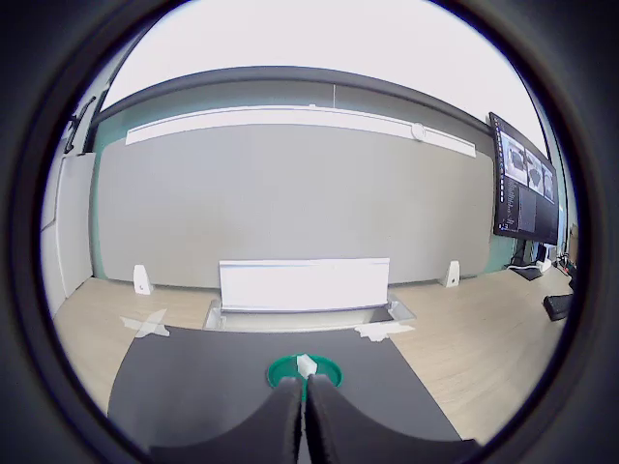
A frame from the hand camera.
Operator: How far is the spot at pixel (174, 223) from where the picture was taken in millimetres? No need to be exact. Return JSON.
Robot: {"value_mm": 438}
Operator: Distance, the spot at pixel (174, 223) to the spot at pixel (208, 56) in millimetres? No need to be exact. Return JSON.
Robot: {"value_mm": 365}
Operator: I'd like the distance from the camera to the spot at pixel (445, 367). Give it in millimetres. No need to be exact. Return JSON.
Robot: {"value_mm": 277}
